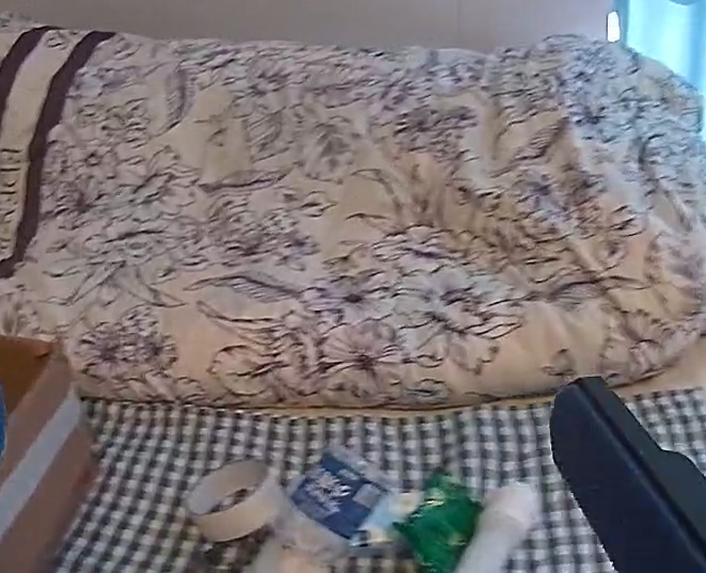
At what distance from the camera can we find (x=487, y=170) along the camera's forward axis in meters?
0.767

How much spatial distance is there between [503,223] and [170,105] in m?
0.523

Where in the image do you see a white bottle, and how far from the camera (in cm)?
(496, 526), 48.6 cm

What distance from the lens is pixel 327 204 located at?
2.702 ft

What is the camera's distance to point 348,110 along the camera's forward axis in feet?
2.861

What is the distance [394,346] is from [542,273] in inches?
6.81

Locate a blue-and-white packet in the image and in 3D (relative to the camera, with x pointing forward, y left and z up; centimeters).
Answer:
(335, 494), at (48.1, 1.0, -15.8)

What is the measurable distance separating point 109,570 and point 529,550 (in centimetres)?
34.2

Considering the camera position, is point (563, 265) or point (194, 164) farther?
point (194, 164)

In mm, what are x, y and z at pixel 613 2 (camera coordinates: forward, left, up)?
(1213, -562, 568)

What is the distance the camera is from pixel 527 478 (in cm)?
56.5

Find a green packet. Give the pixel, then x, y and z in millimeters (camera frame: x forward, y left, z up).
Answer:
(437, 521), at (497, -69, -187)

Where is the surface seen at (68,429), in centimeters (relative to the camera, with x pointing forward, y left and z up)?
(52.1, 23.8, -13.0)

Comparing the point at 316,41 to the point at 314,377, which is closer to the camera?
the point at 314,377

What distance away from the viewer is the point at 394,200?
80.0cm

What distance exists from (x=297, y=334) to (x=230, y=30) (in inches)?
34.86

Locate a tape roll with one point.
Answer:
(239, 499)

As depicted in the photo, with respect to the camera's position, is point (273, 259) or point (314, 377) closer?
point (314, 377)

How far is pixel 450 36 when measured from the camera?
127.3cm

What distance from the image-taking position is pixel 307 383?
65.6cm

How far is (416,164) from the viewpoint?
0.818 meters
